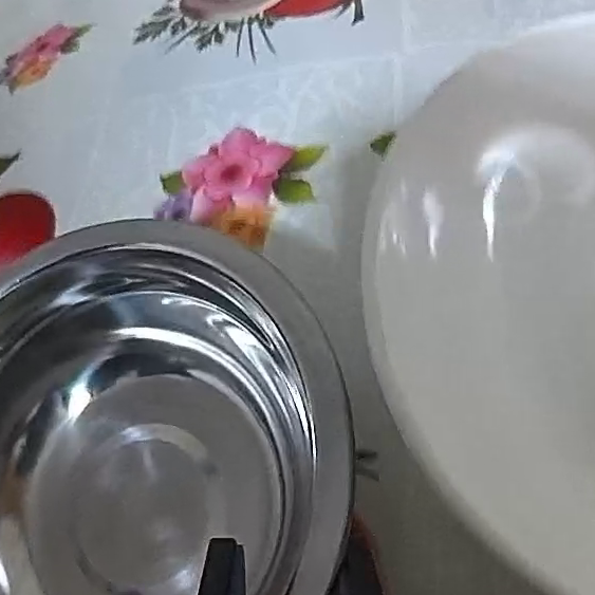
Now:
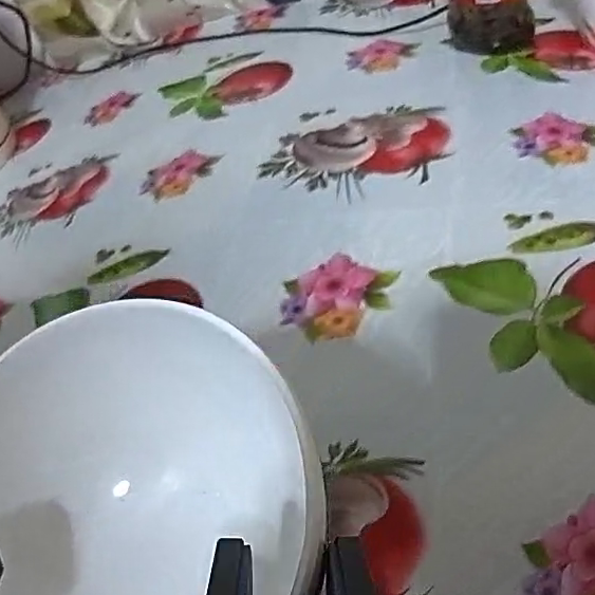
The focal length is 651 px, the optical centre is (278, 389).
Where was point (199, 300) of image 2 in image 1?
[50, 217]
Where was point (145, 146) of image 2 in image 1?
[8, 30]
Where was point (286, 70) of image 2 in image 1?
out of view
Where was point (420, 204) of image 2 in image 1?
[353, 52]
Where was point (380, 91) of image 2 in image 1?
out of view
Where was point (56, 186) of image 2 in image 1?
out of view
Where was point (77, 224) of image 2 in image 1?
out of view
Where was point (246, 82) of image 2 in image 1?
out of view
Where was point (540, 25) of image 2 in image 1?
out of view
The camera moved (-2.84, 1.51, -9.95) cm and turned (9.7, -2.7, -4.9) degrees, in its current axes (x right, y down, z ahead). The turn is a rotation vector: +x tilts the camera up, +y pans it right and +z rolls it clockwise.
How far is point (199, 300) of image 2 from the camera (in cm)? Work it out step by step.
In image 1: (50, 217)
Lens distortion: too large to triangulate
Estimated depth: about 34.1 cm
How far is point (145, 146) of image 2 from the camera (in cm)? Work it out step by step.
In image 1: (8, 30)
Lens distortion: too large to triangulate
Estimated depth: about 46.1 cm
